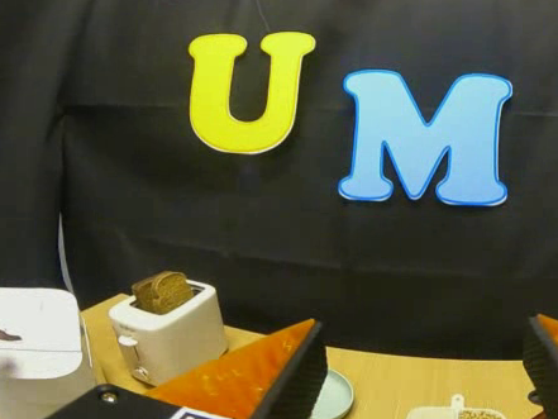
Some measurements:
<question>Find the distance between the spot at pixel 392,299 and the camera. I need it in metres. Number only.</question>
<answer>0.840</answer>
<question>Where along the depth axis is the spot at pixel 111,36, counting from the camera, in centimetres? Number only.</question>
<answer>99.8</answer>
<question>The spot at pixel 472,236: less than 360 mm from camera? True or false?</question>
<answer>False.</answer>
